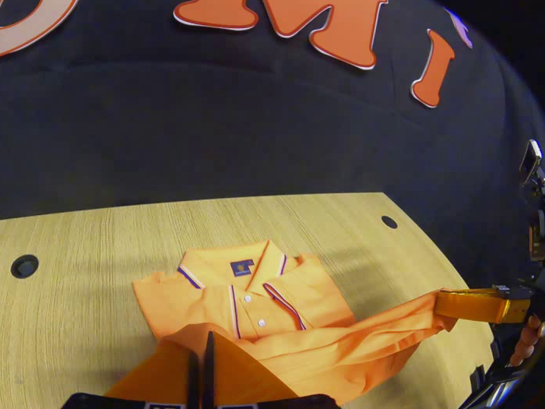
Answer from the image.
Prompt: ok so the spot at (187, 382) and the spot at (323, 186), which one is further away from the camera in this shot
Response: spot at (323, 186)

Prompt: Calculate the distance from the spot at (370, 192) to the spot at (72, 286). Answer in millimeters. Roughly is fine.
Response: 817

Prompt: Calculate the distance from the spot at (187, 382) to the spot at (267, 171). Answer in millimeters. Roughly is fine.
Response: 495

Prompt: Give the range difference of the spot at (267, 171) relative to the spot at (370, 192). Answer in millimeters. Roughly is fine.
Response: -227

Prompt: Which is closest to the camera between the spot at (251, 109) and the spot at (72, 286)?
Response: spot at (72, 286)

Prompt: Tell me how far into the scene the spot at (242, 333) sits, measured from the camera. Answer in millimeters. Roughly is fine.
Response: 286

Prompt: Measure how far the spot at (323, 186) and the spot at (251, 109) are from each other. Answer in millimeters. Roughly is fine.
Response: 320

